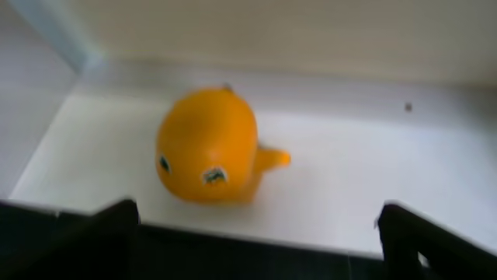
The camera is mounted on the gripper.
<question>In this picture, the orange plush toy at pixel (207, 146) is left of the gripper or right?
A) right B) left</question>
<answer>B) left</answer>
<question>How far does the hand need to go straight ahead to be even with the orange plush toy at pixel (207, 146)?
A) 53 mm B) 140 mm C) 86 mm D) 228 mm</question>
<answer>A) 53 mm</answer>
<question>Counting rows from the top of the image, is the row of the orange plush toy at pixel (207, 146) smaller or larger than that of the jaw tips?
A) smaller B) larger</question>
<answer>A) smaller</answer>
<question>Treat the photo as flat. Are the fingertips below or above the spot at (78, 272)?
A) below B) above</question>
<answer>B) above</answer>
